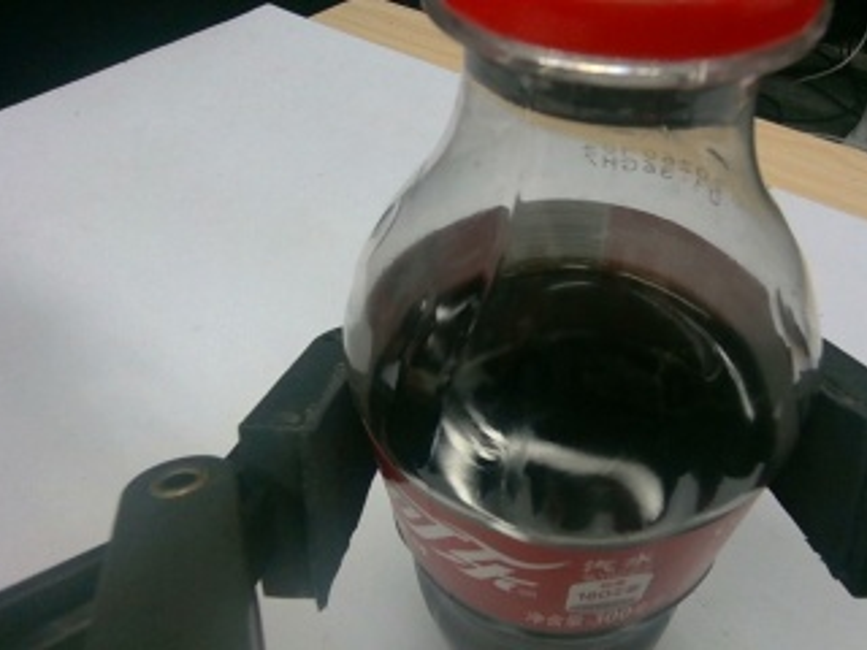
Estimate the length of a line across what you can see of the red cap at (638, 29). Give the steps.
Actual size ≈ 2.8 cm
Edges: (483, 29), (808, 29)
Size in the image = 808 − 483 = 325 px
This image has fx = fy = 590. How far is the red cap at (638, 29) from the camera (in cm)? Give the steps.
Distance = focal length × actual size / size in the image = 590 × 2.8 / 325 = 5.1 cm
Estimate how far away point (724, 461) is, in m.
0.067
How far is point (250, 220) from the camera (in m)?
0.289
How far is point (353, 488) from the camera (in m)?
0.084
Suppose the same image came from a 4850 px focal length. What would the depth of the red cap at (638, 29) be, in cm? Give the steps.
Distance = focal length × actual size / size in the image = 4850 × 2.8 / 325 = 41.8 cm
